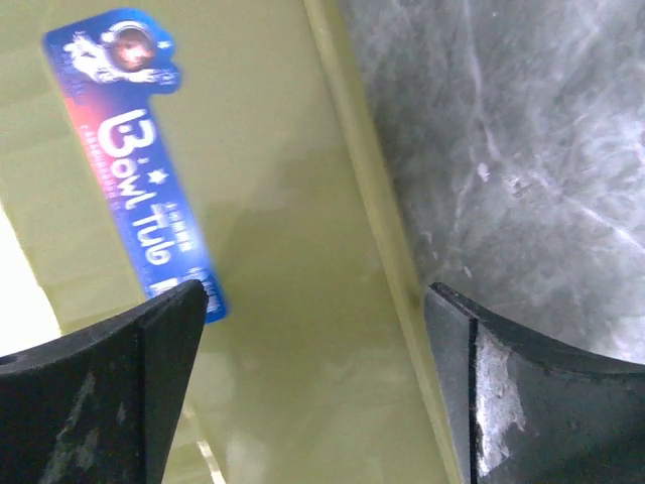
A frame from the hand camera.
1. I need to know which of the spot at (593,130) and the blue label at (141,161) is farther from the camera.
spot at (593,130)
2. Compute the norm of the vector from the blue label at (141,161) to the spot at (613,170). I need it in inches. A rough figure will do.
8
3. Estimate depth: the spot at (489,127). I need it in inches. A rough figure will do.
9
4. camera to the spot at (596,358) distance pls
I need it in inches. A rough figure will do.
3
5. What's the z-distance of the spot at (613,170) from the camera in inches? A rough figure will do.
7
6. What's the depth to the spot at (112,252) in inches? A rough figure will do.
6
